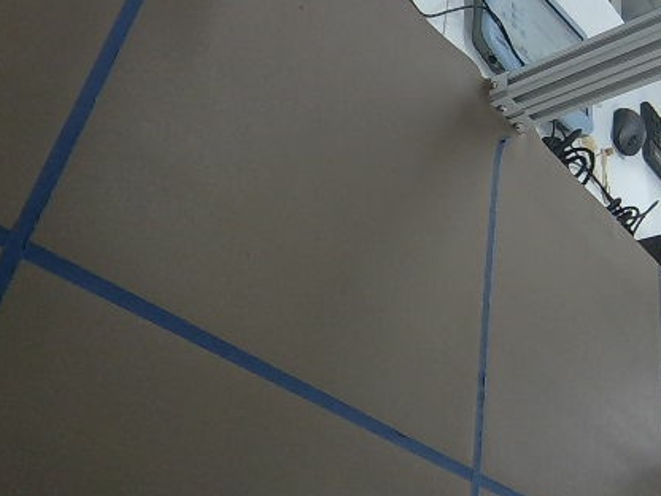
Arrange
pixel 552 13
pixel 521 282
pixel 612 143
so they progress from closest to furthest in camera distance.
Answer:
pixel 521 282 → pixel 552 13 → pixel 612 143

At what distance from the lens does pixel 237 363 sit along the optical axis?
45.3cm

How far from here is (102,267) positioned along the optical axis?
0.402 meters

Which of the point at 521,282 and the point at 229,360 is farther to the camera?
the point at 521,282

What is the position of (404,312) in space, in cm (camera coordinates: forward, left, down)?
(58.1, -5.8, 5.0)

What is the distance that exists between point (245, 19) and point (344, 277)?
0.199 meters

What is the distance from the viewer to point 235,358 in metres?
0.453

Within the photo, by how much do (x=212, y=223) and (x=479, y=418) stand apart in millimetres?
298

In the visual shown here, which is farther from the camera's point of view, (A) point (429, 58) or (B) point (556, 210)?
(B) point (556, 210)

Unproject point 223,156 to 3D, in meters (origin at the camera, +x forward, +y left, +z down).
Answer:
(0.482, 0.070, -0.060)

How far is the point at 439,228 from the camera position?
2.110ft

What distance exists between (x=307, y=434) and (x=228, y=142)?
0.196 m

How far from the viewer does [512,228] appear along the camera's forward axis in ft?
2.418

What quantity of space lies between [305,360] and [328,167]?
148 mm

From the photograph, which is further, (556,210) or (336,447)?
(556,210)

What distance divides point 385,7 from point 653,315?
563 millimetres

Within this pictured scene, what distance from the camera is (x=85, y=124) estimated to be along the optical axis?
0.413 m

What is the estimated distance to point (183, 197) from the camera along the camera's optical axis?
0.451 m

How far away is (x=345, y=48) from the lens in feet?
1.986

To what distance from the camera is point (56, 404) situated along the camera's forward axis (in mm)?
368

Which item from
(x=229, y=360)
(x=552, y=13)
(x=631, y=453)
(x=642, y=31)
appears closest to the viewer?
(x=229, y=360)

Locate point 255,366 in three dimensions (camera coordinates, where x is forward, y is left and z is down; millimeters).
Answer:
(462, 46, 73)

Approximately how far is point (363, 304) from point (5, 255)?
0.262 metres
